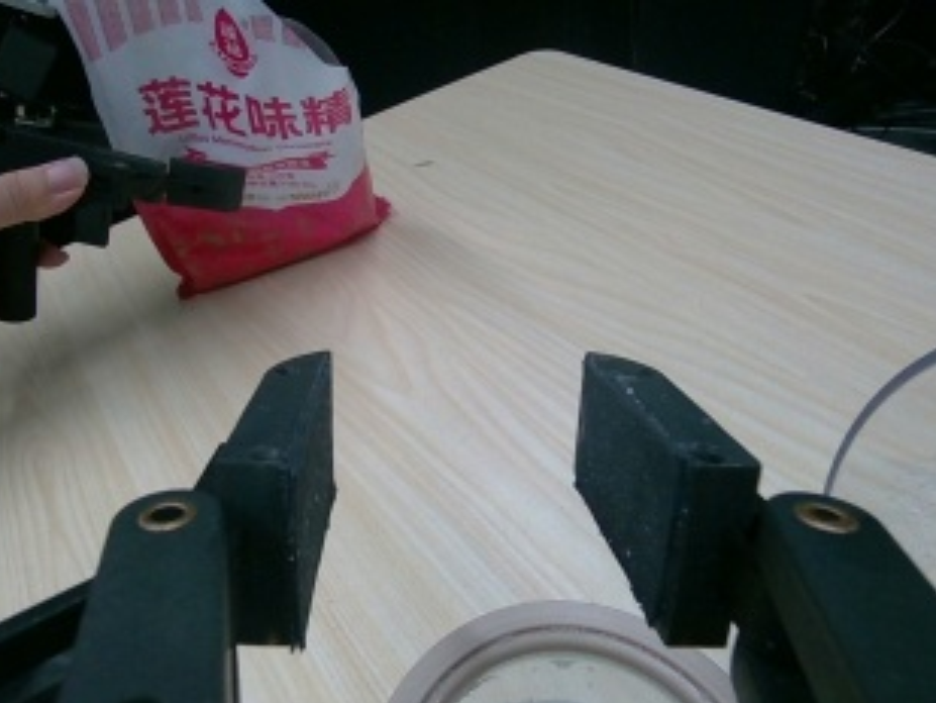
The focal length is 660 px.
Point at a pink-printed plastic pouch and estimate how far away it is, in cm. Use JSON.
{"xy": [222, 86], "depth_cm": 32.3}
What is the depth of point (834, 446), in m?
0.266
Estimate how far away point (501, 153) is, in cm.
48.9
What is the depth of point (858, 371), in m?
0.292
